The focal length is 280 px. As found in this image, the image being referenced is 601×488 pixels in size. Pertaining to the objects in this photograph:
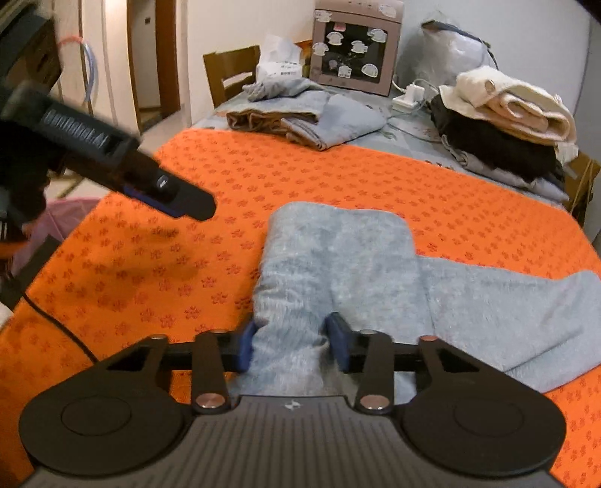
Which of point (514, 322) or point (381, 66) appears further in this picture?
point (381, 66)

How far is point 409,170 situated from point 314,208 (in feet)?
0.81

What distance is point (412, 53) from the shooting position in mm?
755

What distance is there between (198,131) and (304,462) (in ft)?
1.62

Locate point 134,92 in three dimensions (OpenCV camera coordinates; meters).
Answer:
(-1.621, -1.626, 2.129)

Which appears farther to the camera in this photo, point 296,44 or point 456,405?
point 296,44

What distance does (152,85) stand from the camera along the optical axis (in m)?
2.79

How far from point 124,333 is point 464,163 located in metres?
0.55

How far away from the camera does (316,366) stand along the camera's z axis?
0.12m

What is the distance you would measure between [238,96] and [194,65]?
62.6 cm

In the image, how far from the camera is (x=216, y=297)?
0.20m

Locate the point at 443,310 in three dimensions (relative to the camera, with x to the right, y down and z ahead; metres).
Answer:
(0.113, 0.044, 0.189)

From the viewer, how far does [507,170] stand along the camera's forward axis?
1.282ft

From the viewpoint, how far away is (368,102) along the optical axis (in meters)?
0.68

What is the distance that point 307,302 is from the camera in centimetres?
13.8

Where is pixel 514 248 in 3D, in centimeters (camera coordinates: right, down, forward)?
(27.3, -0.6, 26.9)

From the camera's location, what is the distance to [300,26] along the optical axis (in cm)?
80.8

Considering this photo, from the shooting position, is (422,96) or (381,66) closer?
(422,96)

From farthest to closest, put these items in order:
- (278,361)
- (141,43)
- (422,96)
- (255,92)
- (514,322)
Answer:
(141,43) > (422,96) > (255,92) > (514,322) > (278,361)

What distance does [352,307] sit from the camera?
15.0cm

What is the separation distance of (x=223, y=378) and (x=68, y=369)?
17.1 centimetres

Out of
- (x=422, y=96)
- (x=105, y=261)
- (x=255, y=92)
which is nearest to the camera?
(x=105, y=261)
